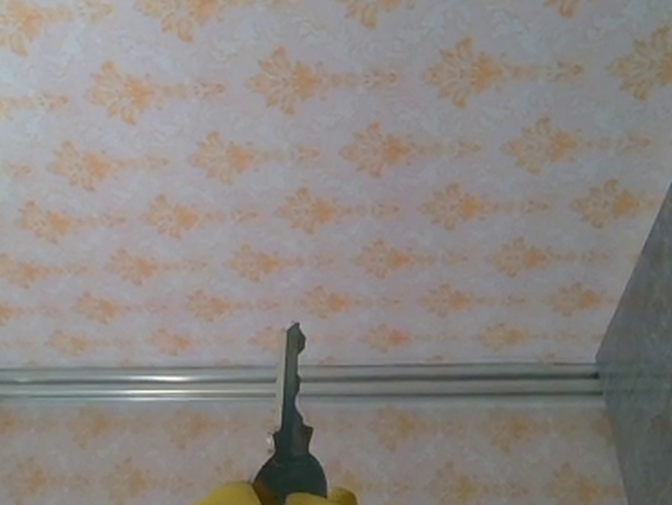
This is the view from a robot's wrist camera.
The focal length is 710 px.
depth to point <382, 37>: 48 cm
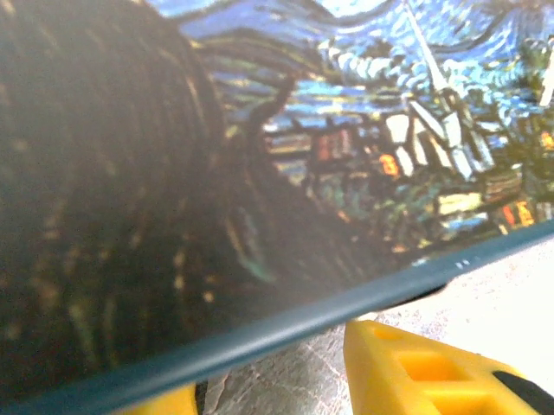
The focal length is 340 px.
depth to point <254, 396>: 10 cm
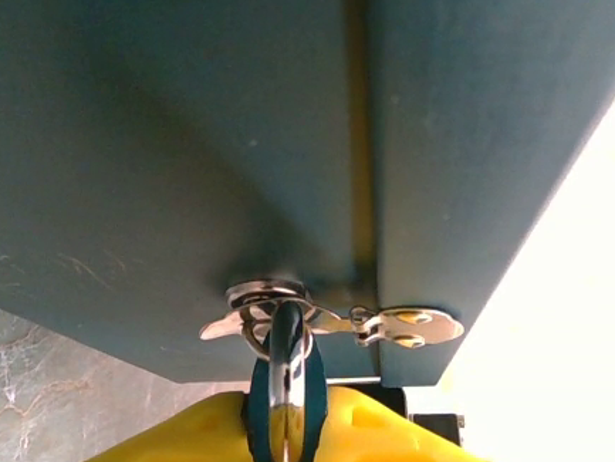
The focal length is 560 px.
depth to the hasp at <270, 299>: 8 cm
